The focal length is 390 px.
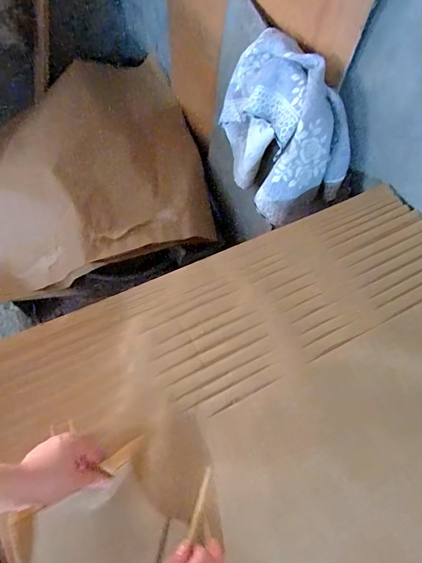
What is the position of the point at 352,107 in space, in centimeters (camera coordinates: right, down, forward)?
(23.2, -28.4, 64.5)

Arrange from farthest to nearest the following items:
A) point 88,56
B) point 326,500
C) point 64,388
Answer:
1. point 88,56
2. point 64,388
3. point 326,500

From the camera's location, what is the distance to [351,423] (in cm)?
52.0

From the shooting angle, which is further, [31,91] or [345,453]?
[31,91]

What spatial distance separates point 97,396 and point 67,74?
44.80 inches

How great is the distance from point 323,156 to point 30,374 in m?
0.574

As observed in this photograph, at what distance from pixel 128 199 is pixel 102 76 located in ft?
1.373

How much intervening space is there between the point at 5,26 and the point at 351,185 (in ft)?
3.472

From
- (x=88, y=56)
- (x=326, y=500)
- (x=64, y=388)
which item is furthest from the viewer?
(x=88, y=56)

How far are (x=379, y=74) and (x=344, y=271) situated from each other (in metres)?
0.301

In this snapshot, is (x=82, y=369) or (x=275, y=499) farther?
(x=82, y=369)

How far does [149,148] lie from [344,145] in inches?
30.05

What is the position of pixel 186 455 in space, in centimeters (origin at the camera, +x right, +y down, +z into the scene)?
(-3.2, 22.4, 50.9)

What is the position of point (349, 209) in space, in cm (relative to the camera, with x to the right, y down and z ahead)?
(23.1, -12.0, 65.8)

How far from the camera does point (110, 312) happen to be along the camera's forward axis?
23.03 inches

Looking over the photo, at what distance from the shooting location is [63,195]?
49.68 inches

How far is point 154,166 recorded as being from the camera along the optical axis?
1255 millimetres

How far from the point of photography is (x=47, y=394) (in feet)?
1.784

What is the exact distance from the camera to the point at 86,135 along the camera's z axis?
126.4cm

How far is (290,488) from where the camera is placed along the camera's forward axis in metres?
0.496

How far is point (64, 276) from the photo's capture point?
3.625ft

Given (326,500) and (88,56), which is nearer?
(326,500)

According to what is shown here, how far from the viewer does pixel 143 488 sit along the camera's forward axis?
1.625 feet
